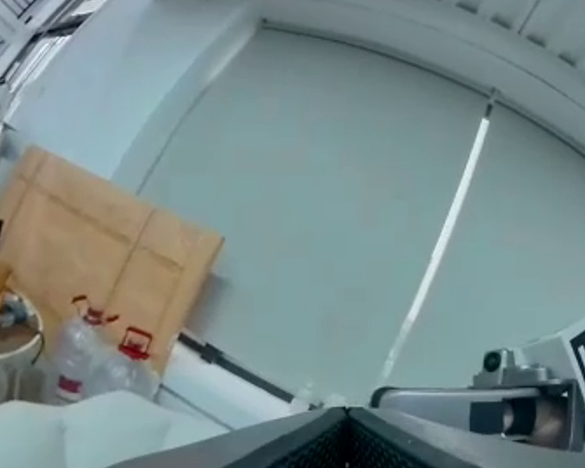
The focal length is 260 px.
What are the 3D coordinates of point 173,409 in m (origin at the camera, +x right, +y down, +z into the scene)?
(-0.596, 0.793, 1.062)

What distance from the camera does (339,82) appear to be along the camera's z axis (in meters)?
1.671

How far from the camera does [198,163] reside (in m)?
1.671

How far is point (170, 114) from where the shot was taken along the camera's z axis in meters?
1.702

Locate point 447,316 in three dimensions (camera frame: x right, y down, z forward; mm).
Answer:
(779, 406, 1138)

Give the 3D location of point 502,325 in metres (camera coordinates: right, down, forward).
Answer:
(1.092, 0.455, 1.060)

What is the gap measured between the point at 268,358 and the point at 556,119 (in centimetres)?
242.1

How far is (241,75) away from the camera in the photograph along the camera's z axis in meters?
1.842

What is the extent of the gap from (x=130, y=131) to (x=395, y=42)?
6.007ft

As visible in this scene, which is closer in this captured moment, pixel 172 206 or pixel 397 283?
pixel 397 283

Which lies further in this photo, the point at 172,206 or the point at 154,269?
the point at 172,206

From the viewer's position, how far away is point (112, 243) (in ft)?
4.274

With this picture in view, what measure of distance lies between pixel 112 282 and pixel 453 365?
1773mm

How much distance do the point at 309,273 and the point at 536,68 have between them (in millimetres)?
1933

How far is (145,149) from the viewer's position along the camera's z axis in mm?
1641

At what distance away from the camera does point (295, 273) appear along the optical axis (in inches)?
53.22

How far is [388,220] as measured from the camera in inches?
52.81

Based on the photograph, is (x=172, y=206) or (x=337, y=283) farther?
(x=172, y=206)

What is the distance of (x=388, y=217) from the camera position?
1.347 metres

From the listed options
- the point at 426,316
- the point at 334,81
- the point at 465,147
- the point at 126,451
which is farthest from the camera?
the point at 334,81

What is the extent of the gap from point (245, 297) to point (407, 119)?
1413 mm

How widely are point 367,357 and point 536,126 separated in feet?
6.341

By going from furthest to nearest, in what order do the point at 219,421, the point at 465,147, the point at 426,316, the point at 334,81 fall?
the point at 334,81, the point at 465,147, the point at 426,316, the point at 219,421
